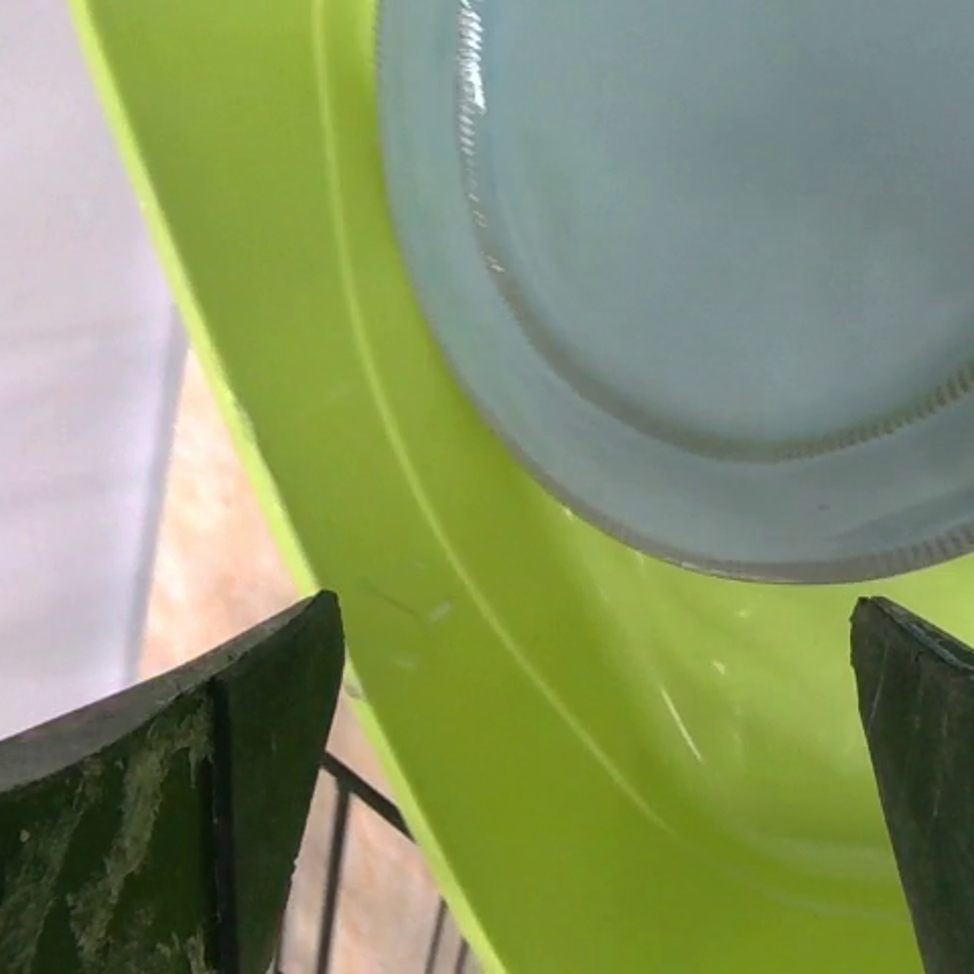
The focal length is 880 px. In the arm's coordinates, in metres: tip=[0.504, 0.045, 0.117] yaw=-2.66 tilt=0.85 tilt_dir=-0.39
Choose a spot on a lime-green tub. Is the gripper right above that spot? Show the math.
Lime-green tub: pixel (609, 711)
Where the gripper would land: (774, 522)
Gap right in the picture ~ -0.053 m
Gap up in the picture ~ -0.068 m
Picture right, in the arm's axes = (cos(yaw), sin(yaw)) = (cos(-2.66), sin(-2.66)) = (-0.886, -0.463)
Picture up, in the arm's axes = (-sin(yaw), cos(yaw)) = (0.463, -0.886)
Move = gap right * picture right + gap up * picture up = -0.053 * (-0.886, -0.463) + (-0.068) * (0.463, -0.886) = (0.015, 0.085) m
Target = tip + move = (0.504, 0.045) + (0.015, 0.085) = (0.519, 0.130) m
Length of the move = sqrt(0.015**2 + 0.085**2) = 0.086 m
Lined up (within 0.02 m)? 0.086 >= 0.02, so no
